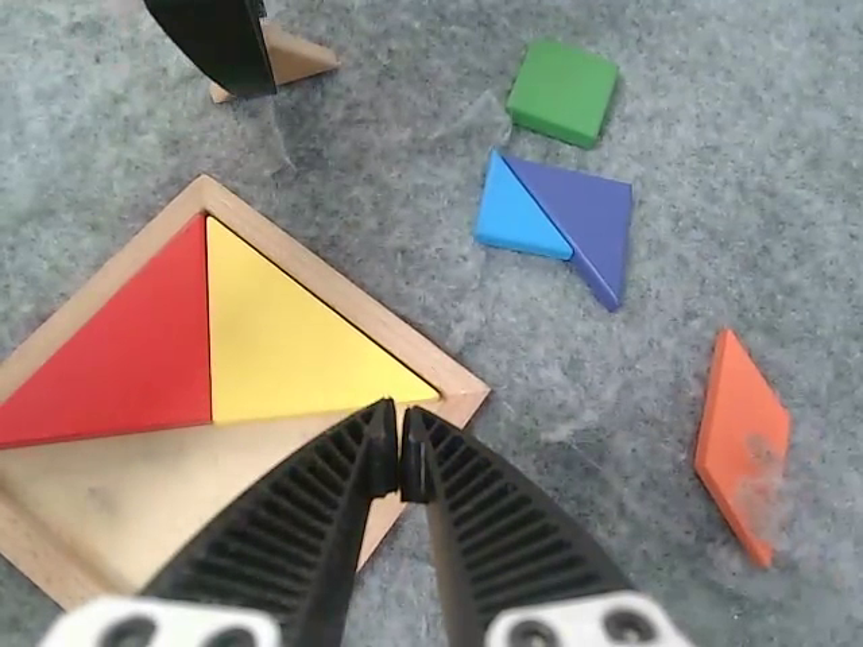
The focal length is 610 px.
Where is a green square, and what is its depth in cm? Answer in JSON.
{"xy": [565, 90], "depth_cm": 23.2}
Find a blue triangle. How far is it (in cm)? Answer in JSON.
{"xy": [519, 217], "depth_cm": 21.3}
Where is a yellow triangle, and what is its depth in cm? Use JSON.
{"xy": [290, 330], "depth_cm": 19.6}
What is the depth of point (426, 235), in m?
0.218
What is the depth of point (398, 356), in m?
0.197
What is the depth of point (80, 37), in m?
0.231
